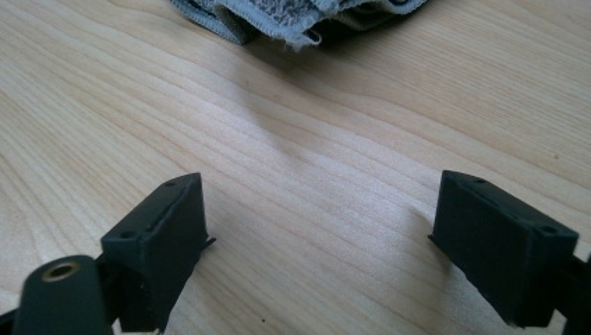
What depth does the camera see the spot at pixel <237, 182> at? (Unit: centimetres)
around 11.1 cm
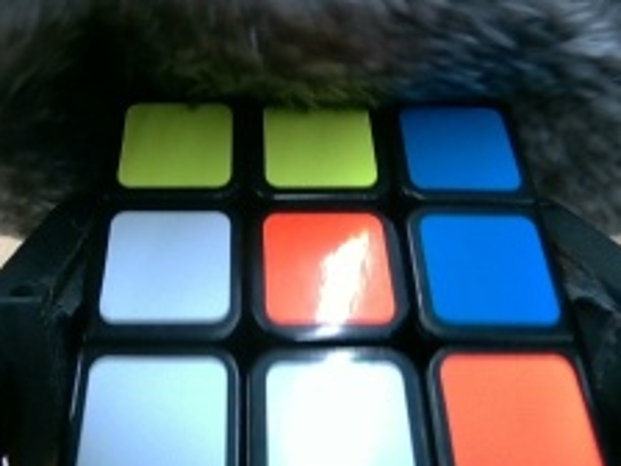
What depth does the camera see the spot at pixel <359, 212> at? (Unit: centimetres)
around 8.7 cm
